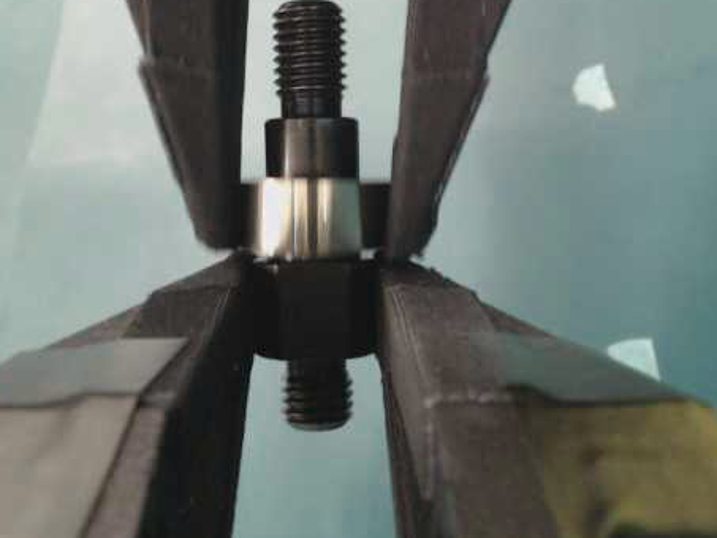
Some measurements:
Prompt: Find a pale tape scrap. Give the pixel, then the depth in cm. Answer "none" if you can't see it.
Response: (594,87), 30.0cm

